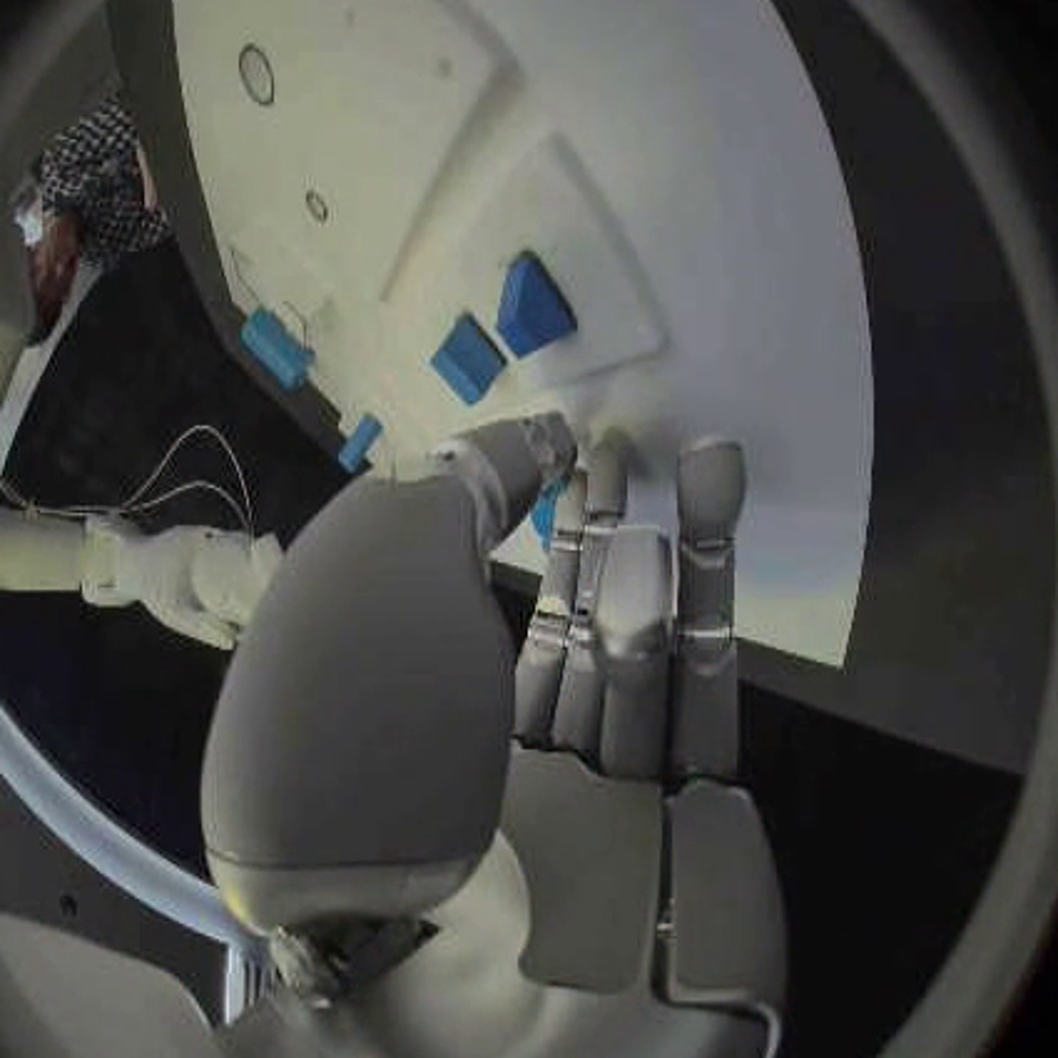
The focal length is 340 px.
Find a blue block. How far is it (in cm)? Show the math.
Position in the image: (533, 312)
Opposite edges: (505, 276), (550, 342)
Span in the image = √((550 − 505)² + (342 − 276)²) = 80 px
True span ≈ 1.9 cm
Distance = focal length × true span / span in the image = 340 × 1.9 / 80 = 8.1 cm
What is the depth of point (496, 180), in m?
0.070
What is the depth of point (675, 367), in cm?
8.4
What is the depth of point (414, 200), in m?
0.082
